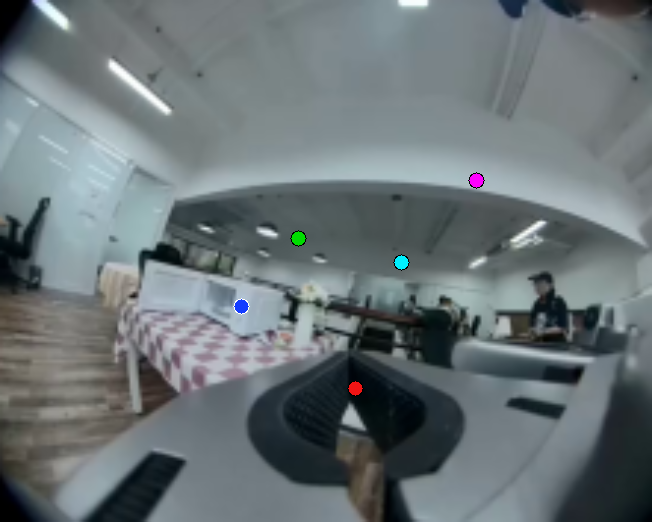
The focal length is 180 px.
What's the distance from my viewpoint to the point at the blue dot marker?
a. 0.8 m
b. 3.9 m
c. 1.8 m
a

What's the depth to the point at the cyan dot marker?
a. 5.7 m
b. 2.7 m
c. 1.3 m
a

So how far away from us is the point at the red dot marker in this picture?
0.1 m

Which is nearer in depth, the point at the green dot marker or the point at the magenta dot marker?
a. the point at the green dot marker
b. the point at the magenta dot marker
b

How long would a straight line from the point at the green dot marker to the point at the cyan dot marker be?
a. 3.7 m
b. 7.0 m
a

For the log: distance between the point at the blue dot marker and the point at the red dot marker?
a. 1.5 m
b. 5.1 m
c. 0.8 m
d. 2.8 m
c

